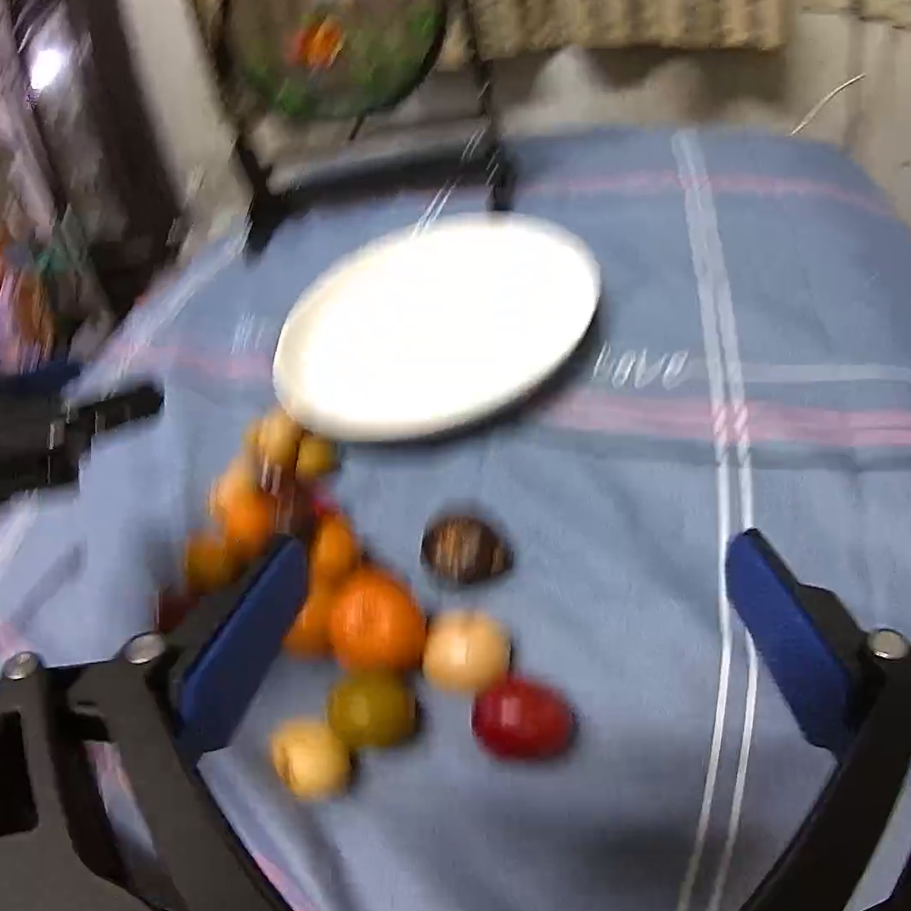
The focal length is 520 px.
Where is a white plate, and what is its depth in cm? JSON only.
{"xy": [419, 335], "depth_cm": 40.8}
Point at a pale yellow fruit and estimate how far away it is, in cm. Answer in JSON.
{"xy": [466, 657], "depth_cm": 20.4}
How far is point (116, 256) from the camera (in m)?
1.400
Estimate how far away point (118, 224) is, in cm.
130.2
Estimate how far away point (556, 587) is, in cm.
24.7
